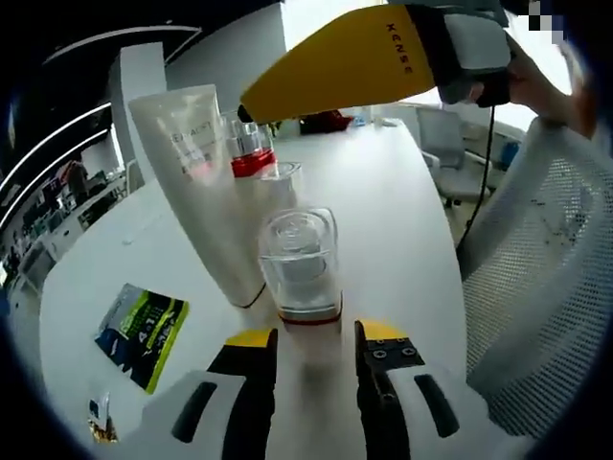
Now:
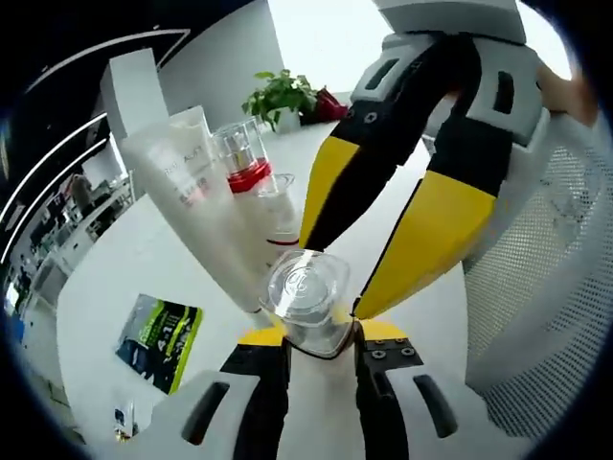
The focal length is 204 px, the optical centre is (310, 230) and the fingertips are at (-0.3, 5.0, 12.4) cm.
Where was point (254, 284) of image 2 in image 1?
[246, 275]
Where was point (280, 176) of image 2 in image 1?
[285, 164]
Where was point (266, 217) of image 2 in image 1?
[267, 203]
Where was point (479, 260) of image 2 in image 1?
[475, 271]
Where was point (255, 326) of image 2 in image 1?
[243, 325]
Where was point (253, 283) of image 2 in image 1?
[246, 273]
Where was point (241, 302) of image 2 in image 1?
[231, 294]
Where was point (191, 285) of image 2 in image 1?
[179, 276]
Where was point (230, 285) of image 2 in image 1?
[221, 273]
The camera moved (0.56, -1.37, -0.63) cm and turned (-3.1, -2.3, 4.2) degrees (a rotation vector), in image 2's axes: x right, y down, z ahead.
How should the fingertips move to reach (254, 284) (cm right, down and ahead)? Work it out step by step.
Same point in image 1: (246, 275)
Lens distortion: small
Without the rotation = (246, 275) rotated by (3.1, 2.3, -4.2) degrees = (258, 267)
Parallax in y = 267 - 284 = -17 px
Pixels from centre = 267 - 230 = 37 px
Depth = (focal length * move down - pixels from centre * move ahead) / parallax = (204 * (-1.37) - 37 * (-0.63)) / (-17) = (-279.48 - (-23.31)) / (-17) = -256.17 / (-17) = 15.1 cm
Right of the camera ≈ -4.4 cm
Down from the camera ≈ 4.2 cm
Offset = (right, down, depth) - fingertips = (-4.4, 4.2, 15.1) - (-0.3, 5.0, 12.4) = (-4.1, -0.8, 2.7) cm
Would the fingertips close on that exact spot? no
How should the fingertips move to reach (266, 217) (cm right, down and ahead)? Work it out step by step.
Same point in image 1: (267, 203)
Lens distortion: small
Without the rotation = (267, 203) rotated by (3.1, 2.3, -4.2) degrees = (273, 195)
Parallax in y = 195 - 217 = -22 px
Pixels from centre = 195 - 230 = -35 px
Depth = (focal length * move down - pixels from centre * move ahead) / parallax = (204 * (-1.37) - (-35) * (-0.63)) / (-22) = (-279.48 - 22.05) / (-22) = -301.53 / (-22) = 13.7 cm
Right of the camera = (x - centre x) * depth / focal length = (266 - 310) * 13.7 / 204 = -3.0 cm
Down from the camera = (y - centre y) * depth / focal length = (217 - 230) * 13.7 / 204 = -0.9 cm
Offset = (right, down, depth) - fingertips = (-3.0, -0.9, 13.7) - (-0.3, 5.0, 12.4) = (-2.7, -5.9, 1.3) cm
Would the fingertips close on that exact spot? no
